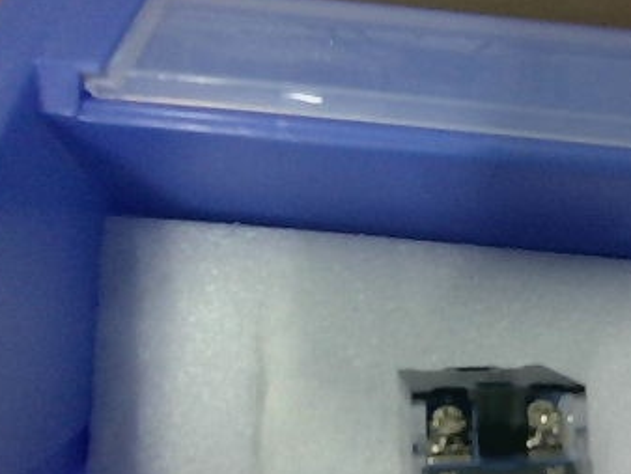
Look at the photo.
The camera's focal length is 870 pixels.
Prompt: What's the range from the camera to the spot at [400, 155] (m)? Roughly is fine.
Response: Somewhere near 0.17 m.

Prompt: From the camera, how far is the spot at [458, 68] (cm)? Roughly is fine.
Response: 17 cm from the camera.

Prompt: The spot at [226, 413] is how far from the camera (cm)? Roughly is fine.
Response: 21 cm from the camera.

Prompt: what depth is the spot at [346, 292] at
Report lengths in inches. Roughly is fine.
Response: Its depth is about 8 in.

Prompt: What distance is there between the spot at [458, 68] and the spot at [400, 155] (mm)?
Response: Around 22 mm, point to point.

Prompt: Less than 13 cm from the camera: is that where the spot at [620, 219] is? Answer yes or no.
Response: No

